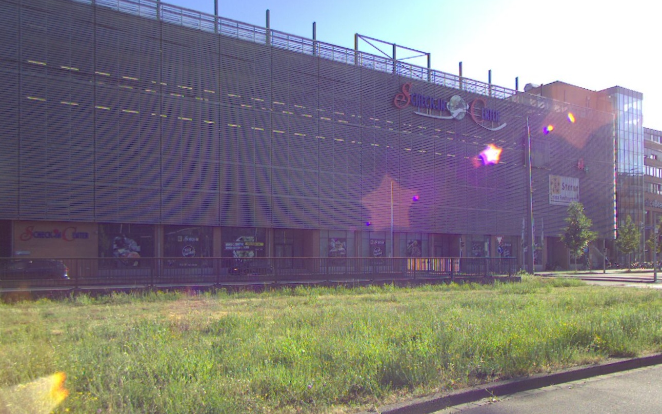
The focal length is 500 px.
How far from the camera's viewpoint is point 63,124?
4054 centimetres

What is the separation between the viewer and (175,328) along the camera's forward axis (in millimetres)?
9114

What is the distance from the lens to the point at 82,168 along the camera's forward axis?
135 feet

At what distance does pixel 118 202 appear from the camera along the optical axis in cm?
4205

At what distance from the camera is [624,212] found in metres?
68.7

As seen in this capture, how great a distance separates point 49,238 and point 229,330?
37.6m

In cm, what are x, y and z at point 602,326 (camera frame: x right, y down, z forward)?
(465, 196, 867)

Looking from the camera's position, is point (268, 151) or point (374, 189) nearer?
point (268, 151)

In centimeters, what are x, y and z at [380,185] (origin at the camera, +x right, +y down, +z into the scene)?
(557, -223, 5756)

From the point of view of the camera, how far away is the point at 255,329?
849cm

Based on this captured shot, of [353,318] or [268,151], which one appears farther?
[268,151]

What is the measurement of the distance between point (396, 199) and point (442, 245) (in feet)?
37.5

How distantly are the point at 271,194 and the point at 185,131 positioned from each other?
32.2ft

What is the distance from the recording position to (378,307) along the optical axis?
12053 millimetres

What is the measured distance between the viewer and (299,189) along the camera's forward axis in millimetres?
51358

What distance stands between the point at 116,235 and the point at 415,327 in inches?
1552

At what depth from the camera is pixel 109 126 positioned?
41998 millimetres

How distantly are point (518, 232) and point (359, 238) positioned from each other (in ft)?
77.5

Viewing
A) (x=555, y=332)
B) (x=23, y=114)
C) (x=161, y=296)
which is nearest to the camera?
(x=555, y=332)

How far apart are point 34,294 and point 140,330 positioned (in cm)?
871

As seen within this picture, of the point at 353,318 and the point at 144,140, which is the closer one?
the point at 353,318

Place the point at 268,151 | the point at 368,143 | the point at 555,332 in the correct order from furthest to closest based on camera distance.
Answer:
the point at 368,143
the point at 268,151
the point at 555,332

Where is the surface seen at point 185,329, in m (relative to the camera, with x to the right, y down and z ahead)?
(-2.61, 2.11, 8.86)
